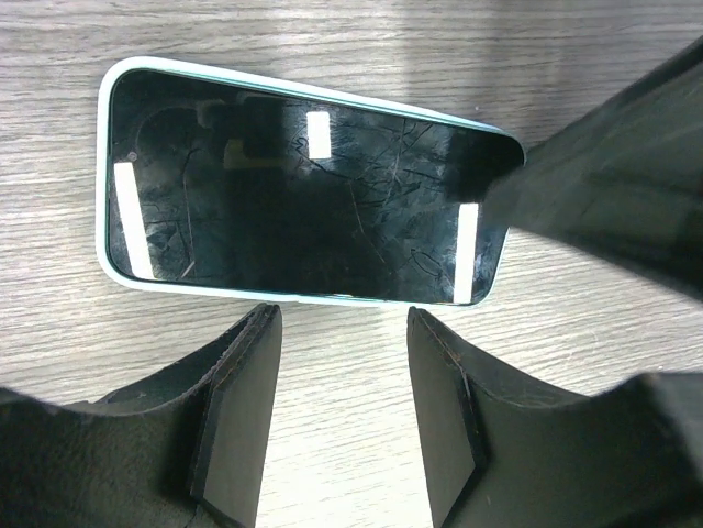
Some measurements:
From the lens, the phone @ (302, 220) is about one hundred sixty millimetres away.
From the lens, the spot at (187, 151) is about one hundred forty-four millimetres away.
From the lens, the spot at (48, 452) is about forty millimetres away.
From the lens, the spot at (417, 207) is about one hundred seventy millimetres away.
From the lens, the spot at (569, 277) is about two hundred nine millimetres away.
